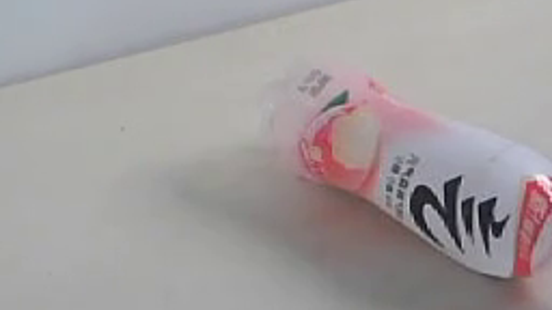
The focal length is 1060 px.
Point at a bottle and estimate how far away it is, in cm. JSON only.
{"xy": [468, 192], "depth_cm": 50.7}
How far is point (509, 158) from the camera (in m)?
0.515
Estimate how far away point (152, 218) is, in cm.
56.6
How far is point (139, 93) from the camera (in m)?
0.663
